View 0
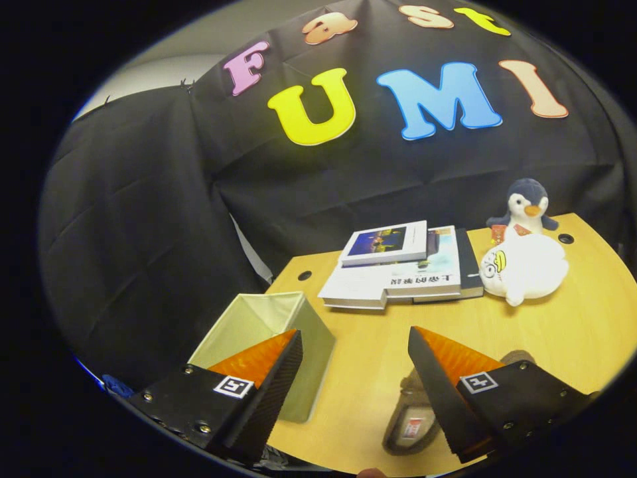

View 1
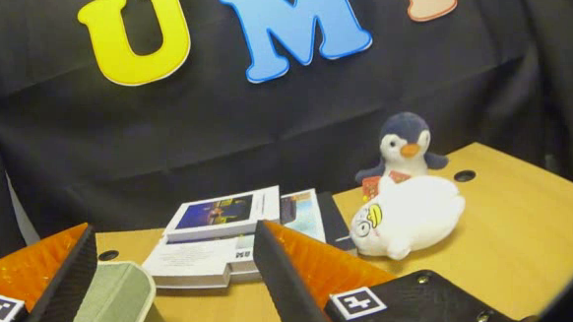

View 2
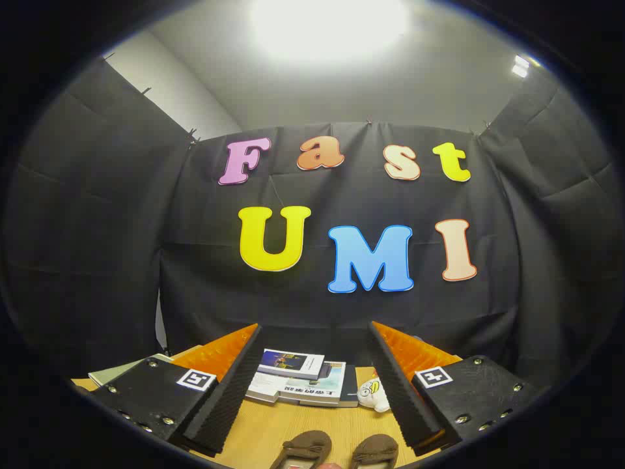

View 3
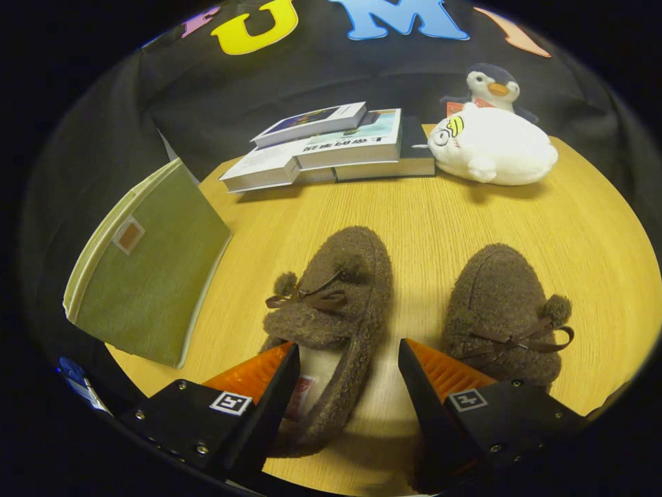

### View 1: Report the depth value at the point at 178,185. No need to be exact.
About 88 cm.

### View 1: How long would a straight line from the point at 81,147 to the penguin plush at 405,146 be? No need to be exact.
I get 87 cm.

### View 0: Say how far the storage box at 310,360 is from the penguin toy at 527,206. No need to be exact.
56 cm or so.

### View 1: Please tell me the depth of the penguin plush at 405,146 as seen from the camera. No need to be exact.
58 cm.

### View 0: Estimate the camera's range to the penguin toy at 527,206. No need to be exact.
It's 29 cm away.

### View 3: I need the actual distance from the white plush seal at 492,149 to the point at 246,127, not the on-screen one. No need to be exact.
Around 76 cm.

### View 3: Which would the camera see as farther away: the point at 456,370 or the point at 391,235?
My answer is the point at 391,235.

